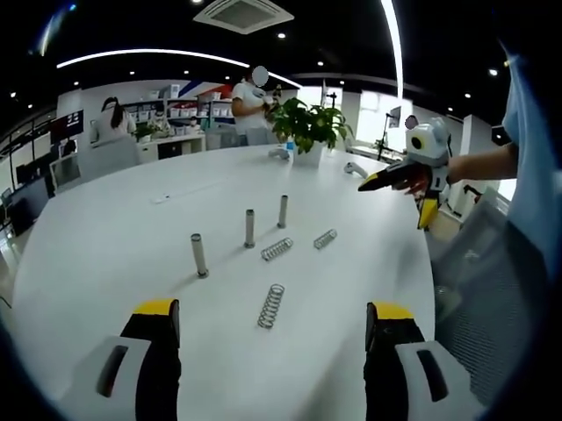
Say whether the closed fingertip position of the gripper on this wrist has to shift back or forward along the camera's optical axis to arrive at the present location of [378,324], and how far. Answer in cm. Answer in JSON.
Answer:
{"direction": "back", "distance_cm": 4.0}

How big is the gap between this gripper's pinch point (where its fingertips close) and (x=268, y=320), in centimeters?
7.1

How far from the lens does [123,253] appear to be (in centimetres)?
21.7

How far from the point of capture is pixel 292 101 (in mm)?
757

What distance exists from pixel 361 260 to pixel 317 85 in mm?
6432

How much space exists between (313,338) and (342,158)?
1394mm

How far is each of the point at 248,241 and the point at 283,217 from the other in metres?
0.09

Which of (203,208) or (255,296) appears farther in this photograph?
(203,208)

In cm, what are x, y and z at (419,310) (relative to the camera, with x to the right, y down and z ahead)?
(19.1, 12.3, 17.1)

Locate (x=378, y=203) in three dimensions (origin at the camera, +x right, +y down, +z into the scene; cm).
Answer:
(31.1, -4.8, 50.9)

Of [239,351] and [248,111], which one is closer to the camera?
[239,351]

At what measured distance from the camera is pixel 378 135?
14.275 feet

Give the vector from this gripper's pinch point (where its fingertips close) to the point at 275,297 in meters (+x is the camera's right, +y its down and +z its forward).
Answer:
(-0.005, 0.031, 0.081)

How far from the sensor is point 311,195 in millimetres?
503

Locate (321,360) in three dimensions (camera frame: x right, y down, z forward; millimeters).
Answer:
(41, 130, 129)

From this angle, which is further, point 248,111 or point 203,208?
point 248,111

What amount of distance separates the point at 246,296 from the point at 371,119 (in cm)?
582.5

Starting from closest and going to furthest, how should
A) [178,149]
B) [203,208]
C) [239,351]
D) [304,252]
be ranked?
[239,351]
[304,252]
[203,208]
[178,149]

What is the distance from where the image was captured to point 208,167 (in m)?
0.72

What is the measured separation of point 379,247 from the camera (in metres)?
0.30

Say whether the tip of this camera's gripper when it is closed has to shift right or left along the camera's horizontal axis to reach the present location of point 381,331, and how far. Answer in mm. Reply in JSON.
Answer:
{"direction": "right", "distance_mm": 49}

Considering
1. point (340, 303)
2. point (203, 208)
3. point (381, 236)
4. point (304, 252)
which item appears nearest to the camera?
point (340, 303)

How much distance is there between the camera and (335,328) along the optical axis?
0.531 ft

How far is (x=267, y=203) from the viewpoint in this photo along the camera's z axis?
42.7 centimetres

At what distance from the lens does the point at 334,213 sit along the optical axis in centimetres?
40.9

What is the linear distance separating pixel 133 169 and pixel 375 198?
1.04 m

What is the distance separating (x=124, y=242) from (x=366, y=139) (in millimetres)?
5723
